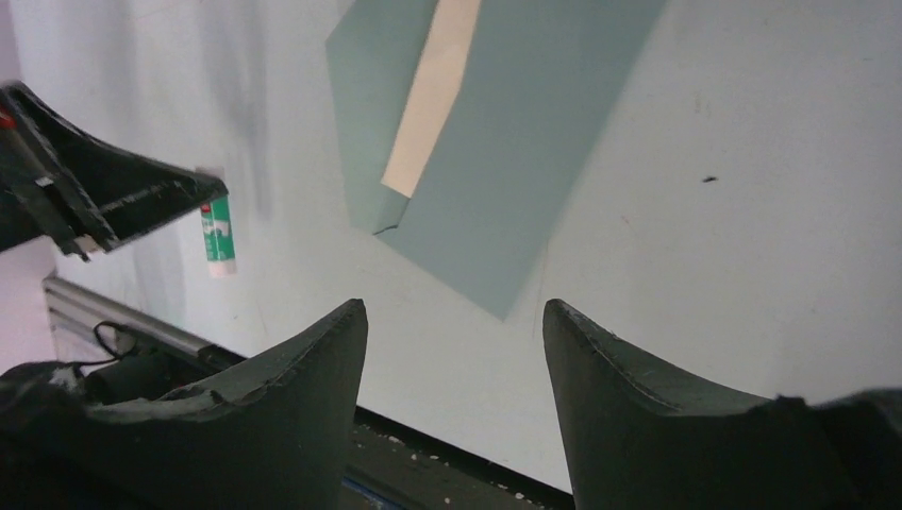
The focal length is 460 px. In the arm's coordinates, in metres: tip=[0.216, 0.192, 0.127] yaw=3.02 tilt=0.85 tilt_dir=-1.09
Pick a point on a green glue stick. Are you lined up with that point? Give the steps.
Green glue stick: at (214, 211)
Going straight down, the gripper lands at: (573, 248)
Offset right in the picture ≈ -0.249 m
Offset up in the picture ≈ 0.009 m
Picture right, in the arm's axes = (cos(yaw), sin(yaw)) = (cos(3.02), sin(3.02)) = (-0.993, 0.121)
Picture up, in the arm's axes = (-sin(yaw), cos(yaw)) = (-0.121, -0.993)
Move = offset right × picture right + offset up × picture up = -0.249 × (-0.993, 0.121) + 0.009 × (-0.121, -0.993) = (0.246, -0.039) m
Goal = tip + move = (0.216, 0.192) + (0.246, -0.039) = (0.462, 0.153) m
Length of the move = √(0.246² + (-0.039)²) = 0.249 m
Lined up (within 0.02 m)? 0.249 ≥ 0.02, so no
